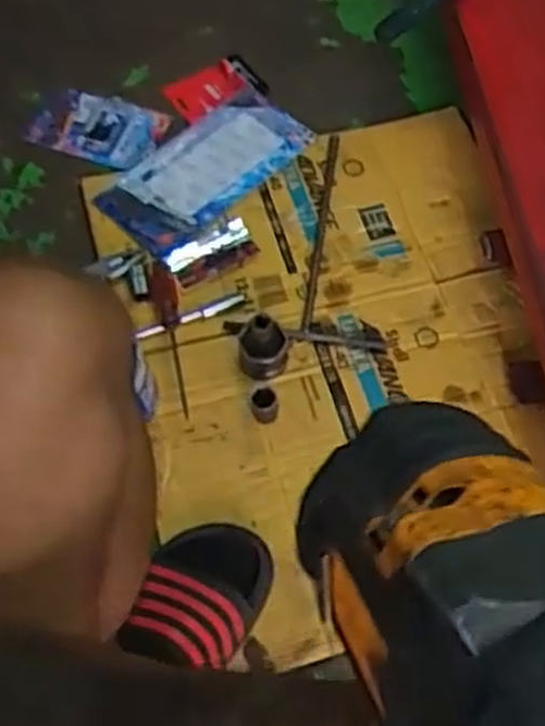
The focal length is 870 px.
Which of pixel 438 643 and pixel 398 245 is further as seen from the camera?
pixel 398 245

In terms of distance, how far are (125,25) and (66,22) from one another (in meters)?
0.135

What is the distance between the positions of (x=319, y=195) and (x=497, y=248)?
226 millimetres

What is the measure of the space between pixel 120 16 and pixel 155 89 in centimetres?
25.7

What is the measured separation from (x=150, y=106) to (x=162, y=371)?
408 millimetres

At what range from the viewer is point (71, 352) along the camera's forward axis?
44.2cm

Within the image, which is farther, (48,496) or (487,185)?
(487,185)

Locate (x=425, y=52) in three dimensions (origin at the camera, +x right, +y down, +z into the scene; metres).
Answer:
(0.206, -0.417, 1.141)

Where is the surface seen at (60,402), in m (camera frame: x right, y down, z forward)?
(-0.106, 0.019, 0.446)

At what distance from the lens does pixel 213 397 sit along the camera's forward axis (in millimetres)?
931

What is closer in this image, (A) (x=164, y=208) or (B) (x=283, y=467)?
(B) (x=283, y=467)

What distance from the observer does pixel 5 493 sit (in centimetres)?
44.8

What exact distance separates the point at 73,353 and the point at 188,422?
1.570 ft

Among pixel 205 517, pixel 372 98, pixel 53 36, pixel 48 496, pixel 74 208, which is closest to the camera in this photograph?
pixel 48 496

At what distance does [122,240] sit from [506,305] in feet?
1.465

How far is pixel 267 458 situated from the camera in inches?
35.22

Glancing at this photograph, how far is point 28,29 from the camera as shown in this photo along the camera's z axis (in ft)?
4.753

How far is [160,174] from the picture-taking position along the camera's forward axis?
1053 mm

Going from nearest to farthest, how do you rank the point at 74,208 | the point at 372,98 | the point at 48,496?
the point at 48,496 < the point at 74,208 < the point at 372,98

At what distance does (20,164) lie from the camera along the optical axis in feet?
3.570

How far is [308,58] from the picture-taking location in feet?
4.048

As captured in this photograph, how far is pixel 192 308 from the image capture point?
3.185 feet

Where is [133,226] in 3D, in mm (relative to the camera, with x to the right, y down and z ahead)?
(-165, -161, 1033)
